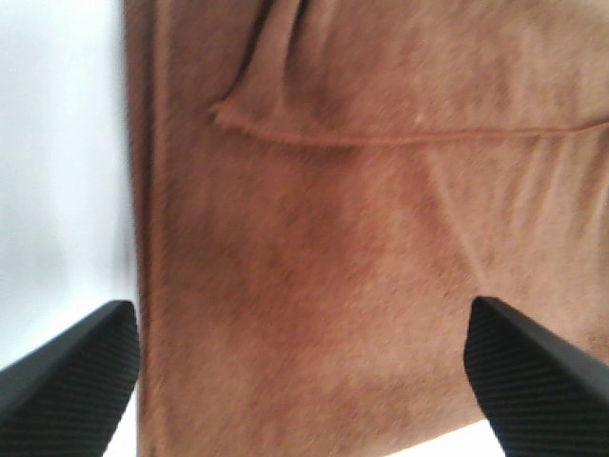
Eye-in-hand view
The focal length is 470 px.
Measured from the camera, the spot at (102, 339) is 3.9 inches away.
The distance of the spot at (413, 245) from the spot at (408, 41) is about 3.5 inches.
The range from the camera to the spot at (488, 390) is 4.3 inches.
The spot at (430, 352) is at a depth of 9.0 inches.
In this image, the depth of the spot at (408, 41) is roughly 8.0 inches.
The depth of the spot at (413, 245) is 8.5 inches.
